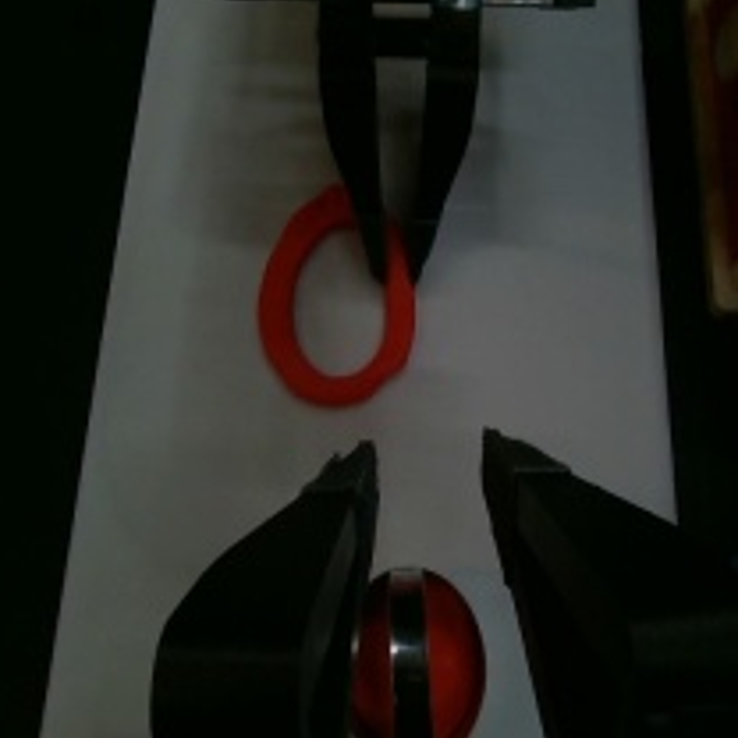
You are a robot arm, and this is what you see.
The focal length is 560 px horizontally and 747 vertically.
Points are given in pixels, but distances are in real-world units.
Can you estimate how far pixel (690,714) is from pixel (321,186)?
9.0 in

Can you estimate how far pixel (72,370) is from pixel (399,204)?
6.2 in

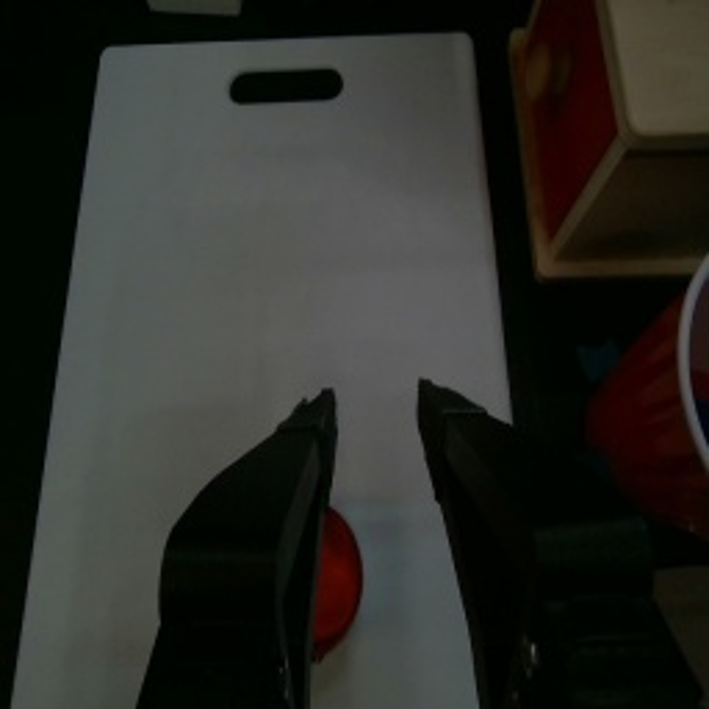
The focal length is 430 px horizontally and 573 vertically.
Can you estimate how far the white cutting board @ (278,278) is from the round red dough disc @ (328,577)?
5.0 in

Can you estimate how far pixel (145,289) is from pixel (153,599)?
5.0 in

